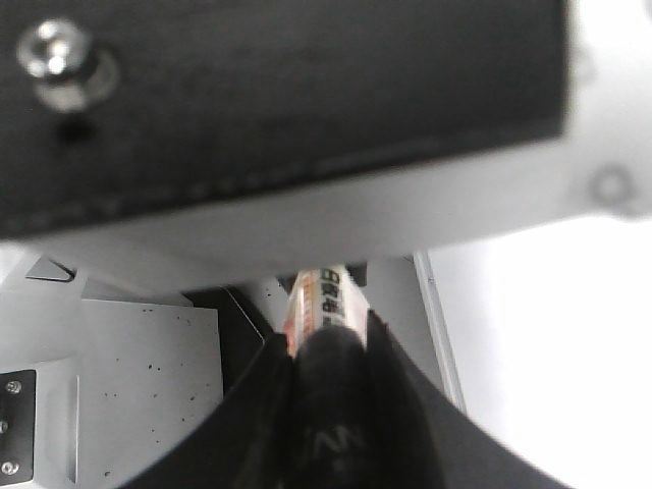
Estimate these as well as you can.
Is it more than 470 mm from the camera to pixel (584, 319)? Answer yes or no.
no
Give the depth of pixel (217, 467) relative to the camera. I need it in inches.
2.6 in
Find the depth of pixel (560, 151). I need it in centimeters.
7.6 cm
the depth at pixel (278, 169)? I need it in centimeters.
6.4 cm
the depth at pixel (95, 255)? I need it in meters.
0.071 m
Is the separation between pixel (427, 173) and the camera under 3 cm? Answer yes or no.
no
